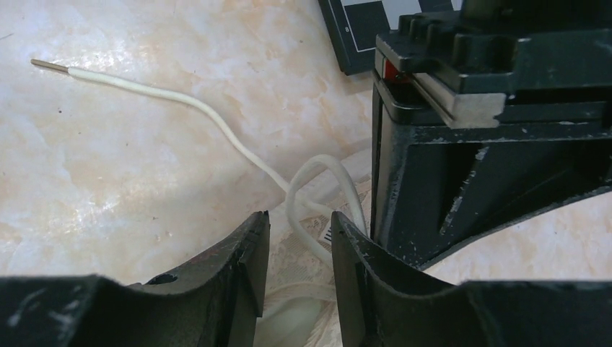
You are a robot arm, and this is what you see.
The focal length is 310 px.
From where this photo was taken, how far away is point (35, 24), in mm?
184 millimeters
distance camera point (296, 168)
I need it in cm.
23.1 centimeters
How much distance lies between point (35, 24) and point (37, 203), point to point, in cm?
10.6 centimeters
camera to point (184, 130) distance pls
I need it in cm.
20.7 centimeters
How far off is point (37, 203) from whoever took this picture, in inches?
7.0 inches
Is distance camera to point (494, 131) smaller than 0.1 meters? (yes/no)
yes
